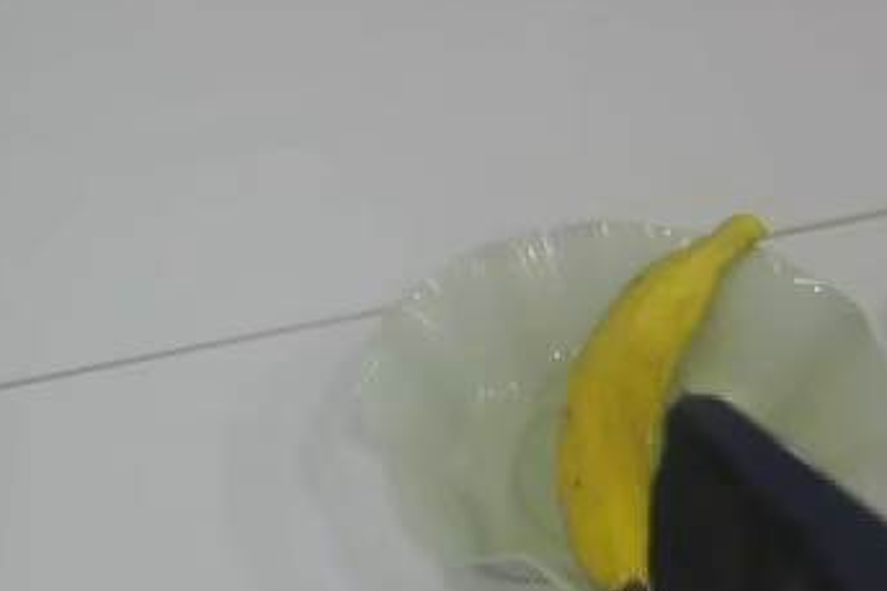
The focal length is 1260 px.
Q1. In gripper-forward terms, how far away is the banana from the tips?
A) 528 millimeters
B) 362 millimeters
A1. B

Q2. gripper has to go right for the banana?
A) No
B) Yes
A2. B

